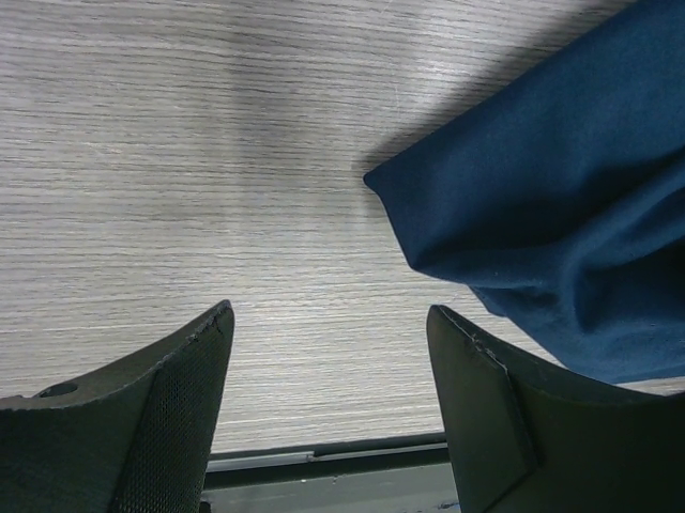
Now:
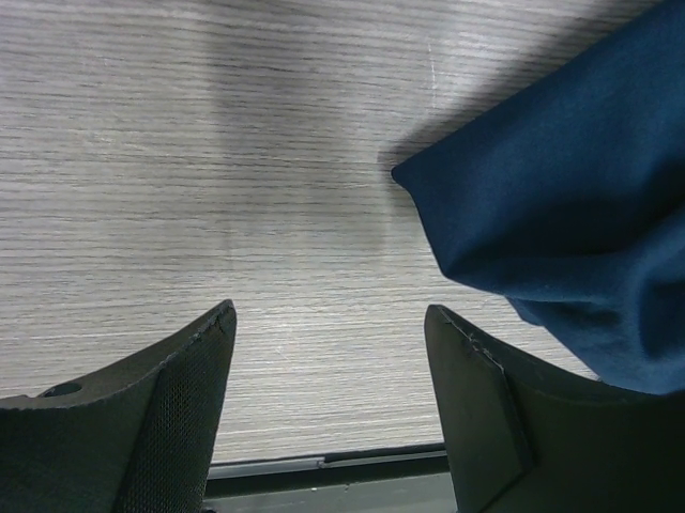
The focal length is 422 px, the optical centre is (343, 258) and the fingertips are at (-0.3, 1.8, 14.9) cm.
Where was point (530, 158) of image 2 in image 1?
[480, 165]
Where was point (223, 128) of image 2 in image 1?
[217, 141]
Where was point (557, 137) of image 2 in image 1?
[502, 146]
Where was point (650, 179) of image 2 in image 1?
[584, 181]
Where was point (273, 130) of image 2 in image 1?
[260, 143]
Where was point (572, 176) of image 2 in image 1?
[520, 181]
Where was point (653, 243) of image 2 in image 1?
[583, 234]
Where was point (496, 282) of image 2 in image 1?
[453, 273]
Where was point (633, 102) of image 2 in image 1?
[563, 117]
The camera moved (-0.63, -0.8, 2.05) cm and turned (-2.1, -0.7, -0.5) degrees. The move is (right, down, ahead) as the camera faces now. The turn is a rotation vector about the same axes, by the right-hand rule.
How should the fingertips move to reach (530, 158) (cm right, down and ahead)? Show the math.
In image 1: (480, 165)
Lens distortion: small
Corrected for the turn = (480, 165) rotated by (2.1, 0.7, 0.5) degrees = (488, 149)
Disparity in x = 488 − 530 = -42 px
Pixels from centre = 488 − 343 = 145 px
Depth = (focal length × move right − pixels from centre × move ahead) ÷ disparity = (422 × (-0.63) − 145 × 2.05) ÷ (-42) = (-265.86 − 297.25) ÷ (-42) = -563.11 ÷ (-42) = 13.4 cm
Right of the camera = (x − centre x) × depth ÷ focal length = (530 − 343) × 13.4 ÷ 422 = 5.9 cm
Down from the camera = (y − centre y) × depth ÷ focal length = (158 − 258) × 13.4 ÷ 422 = -3.2 cm
From the fingertips = (right, down, depth) − fingertips = (5.9, -3.2, 13.4) − (-0.3, 1.8, 14.9) = (6.2, -5.0, -1.5) cm
Would closing now pinch that exact spot? no
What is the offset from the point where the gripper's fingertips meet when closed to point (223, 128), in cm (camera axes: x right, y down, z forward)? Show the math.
In image 1: (217, 141)
Lens distortion: small
Corrected for the turn = (217, 141) rotated by (2.1, 0.7, 0.5) degrees = (222, 124)
Disparity in y = 124 − 128 = -4 px, too small to triangulate
Depth by eye ≈ 13.2 cm
Right of the camera = (x − centre x) × depth ÷ focal length = (223 − 343) × 13.2 ÷ 422 = -3.8 cm
Down from the camera = (y − centre y) × depth ÷ focal length = (128 − 258) × 13.2 ÷ 422 = -4.1 cm
From the fingertips = (right, down, depth) − fingertips = (-3.8, -4.1, 13.2) − (-0.3, 1.8, 14.9) = (-3.5, -5.9, -1.7) cm
Would closing now pinch that exact spot? no
